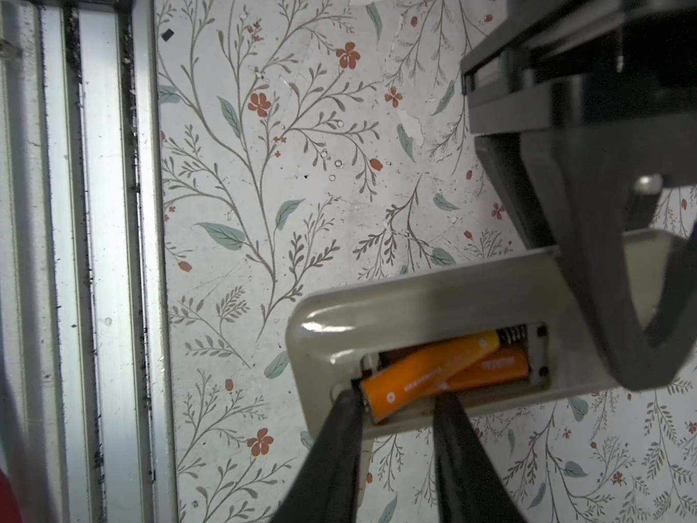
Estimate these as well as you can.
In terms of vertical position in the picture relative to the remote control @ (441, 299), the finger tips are further down.
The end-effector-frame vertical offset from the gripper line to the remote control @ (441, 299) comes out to 0.03 m up.
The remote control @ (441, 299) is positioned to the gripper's right.
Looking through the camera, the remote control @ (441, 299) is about 0.09 m away.
